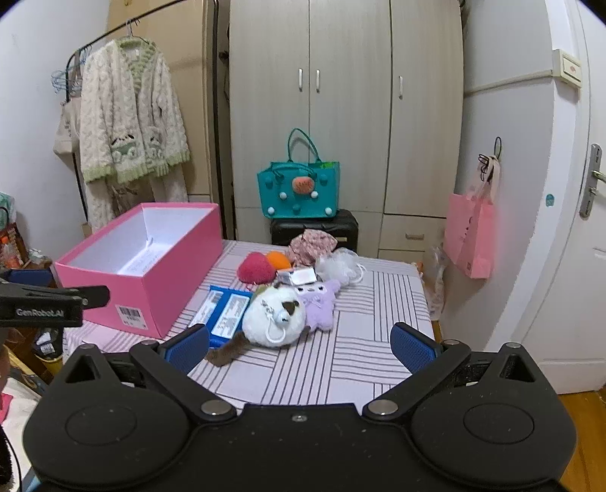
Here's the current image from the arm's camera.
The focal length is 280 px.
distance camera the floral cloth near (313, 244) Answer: Approximately 500 millimetres
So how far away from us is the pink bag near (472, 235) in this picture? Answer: Approximately 829 millimetres
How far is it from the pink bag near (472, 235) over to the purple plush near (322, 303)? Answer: Approximately 720 millimetres
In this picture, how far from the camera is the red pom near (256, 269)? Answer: Approximately 471 millimetres
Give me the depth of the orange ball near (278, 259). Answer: Approximately 495 millimetres
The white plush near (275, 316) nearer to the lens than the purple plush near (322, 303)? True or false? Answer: True
